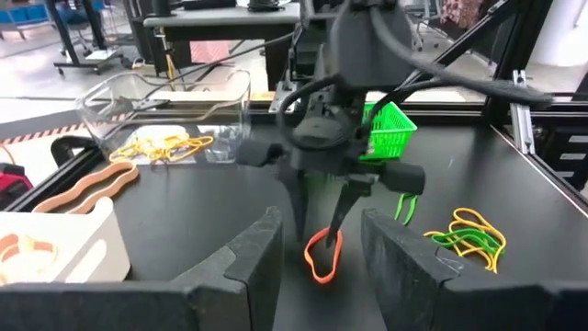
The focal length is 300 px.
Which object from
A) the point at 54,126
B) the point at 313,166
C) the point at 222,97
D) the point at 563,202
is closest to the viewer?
the point at 313,166

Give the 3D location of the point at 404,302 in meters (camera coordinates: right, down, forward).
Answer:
(0.026, 0.033, 0.071)

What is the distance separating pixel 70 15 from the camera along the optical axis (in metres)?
3.760

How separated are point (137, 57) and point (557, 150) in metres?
4.593

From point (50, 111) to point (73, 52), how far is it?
127.9 cm

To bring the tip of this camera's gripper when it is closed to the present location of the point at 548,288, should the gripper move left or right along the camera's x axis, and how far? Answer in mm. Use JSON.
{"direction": "right", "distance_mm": 19}

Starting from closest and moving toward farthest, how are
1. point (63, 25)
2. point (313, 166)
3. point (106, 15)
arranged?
point (313, 166) → point (63, 25) → point (106, 15)

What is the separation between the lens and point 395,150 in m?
0.472

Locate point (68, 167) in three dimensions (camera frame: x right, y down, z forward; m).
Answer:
(-0.355, -0.001, 0.458)

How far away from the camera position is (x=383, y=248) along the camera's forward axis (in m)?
0.083

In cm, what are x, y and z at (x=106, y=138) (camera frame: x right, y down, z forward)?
(-31.3, -4.9, 48.5)

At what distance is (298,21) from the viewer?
2.817 ft

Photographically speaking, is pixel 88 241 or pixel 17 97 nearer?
pixel 88 241

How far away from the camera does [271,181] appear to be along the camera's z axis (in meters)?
0.442

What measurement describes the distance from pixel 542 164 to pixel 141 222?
1.909 feet

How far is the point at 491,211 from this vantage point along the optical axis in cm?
37.3

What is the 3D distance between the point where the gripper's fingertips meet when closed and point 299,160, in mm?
134

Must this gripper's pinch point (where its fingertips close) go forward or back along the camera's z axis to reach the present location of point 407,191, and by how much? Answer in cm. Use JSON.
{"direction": "forward", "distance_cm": 16.3}

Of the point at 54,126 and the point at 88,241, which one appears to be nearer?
the point at 88,241

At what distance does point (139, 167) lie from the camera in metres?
0.483

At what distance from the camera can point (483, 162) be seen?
46.5 centimetres

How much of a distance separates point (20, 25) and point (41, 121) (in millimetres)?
2984

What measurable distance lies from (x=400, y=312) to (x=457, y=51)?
0.618 m

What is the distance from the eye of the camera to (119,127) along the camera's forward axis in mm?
486

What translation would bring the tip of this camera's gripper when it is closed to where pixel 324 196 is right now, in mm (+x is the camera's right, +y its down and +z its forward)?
(29, 19, 301)

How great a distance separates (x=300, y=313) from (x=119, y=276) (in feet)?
0.608
